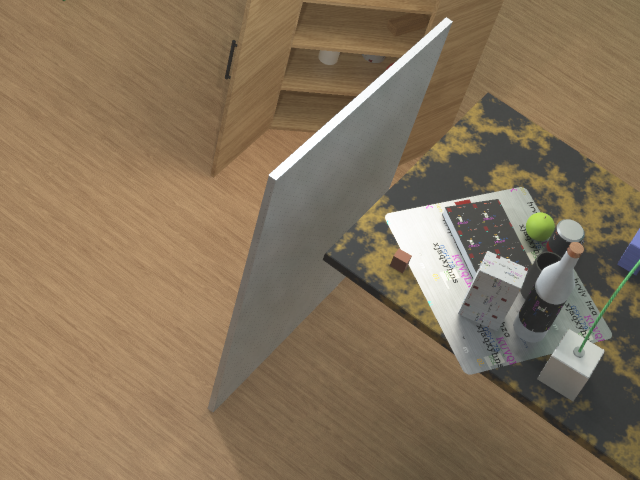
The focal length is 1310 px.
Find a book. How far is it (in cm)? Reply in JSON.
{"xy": [484, 233], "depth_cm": 302.1}
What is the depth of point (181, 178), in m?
4.147
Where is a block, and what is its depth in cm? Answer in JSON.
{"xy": [400, 260], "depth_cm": 291.0}
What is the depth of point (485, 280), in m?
2.784
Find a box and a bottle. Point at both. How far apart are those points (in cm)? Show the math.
Box: pixel (493, 291), depth ≈ 280.0 cm
Bottle: pixel (547, 296), depth ≈ 276.2 cm
Gap in the image plane ≈ 10.9 cm
Depth gap = 280.0 − 276.2 = 3.8 cm
Total distance = √(gap in the image plane² + depth gap²) = √(10.9² + 3.8²) = 11.5 cm
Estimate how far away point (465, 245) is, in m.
2.988
